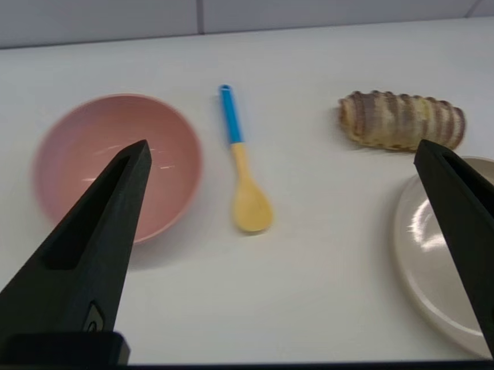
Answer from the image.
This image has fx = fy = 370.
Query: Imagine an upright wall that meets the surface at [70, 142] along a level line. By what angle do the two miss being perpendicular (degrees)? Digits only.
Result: 62
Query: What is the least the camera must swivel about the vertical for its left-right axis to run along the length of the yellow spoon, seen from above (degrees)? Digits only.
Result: 72
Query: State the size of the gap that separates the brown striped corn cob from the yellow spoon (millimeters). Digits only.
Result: 116
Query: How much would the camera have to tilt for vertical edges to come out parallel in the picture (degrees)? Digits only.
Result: 66
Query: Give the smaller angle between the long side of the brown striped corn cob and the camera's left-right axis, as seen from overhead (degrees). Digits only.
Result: 2
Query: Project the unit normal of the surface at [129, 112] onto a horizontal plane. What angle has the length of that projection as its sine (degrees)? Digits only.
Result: 69
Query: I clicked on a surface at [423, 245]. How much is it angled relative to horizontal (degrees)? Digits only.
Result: 9
